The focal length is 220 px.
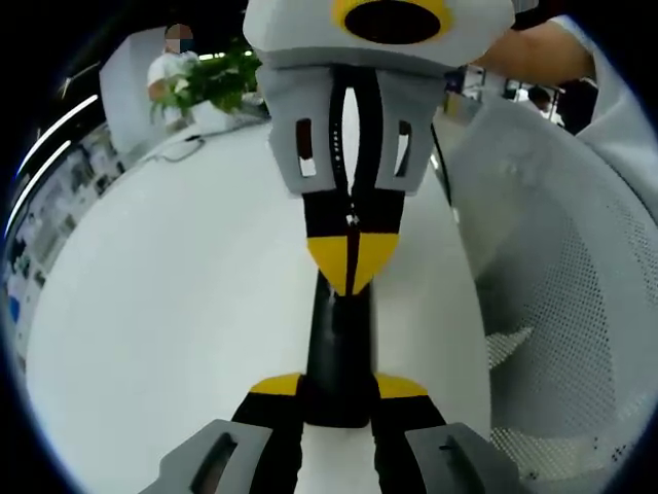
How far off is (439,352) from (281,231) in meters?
0.175

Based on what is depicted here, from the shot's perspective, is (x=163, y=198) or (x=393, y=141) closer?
(x=393, y=141)

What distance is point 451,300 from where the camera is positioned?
0.155 metres

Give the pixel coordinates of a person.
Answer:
[170,67]

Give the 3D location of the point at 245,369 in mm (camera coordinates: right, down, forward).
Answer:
(-64, 71, 126)

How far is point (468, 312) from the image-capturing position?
14.7 centimetres

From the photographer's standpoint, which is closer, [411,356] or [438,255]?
[411,356]

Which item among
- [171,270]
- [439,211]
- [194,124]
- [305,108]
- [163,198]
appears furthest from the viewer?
[194,124]

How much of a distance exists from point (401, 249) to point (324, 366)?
120mm

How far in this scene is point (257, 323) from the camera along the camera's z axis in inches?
5.82

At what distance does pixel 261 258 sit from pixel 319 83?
152 millimetres

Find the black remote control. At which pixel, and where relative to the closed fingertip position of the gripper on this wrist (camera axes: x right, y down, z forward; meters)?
(340, 350), offset (0.003, 0.000, -0.003)

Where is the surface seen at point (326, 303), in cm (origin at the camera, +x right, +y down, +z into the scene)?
(-0.9, 2.5, 14.2)

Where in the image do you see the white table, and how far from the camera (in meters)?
(175,309), 0.153 meters

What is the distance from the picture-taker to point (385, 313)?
0.495ft

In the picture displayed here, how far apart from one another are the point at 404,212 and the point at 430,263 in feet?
0.231

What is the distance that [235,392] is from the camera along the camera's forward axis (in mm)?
115

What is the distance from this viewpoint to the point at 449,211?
22.3cm

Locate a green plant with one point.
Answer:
[211, 77]

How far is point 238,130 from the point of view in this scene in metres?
0.510

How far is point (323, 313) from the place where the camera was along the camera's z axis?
138 mm
